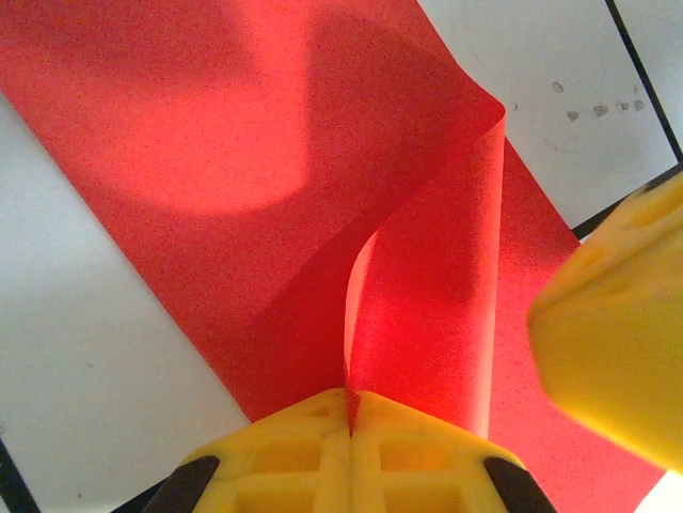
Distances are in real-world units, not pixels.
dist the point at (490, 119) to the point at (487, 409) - 7.7 centimeters
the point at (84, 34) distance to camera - 8.8 centimeters
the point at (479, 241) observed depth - 10.9 centimeters
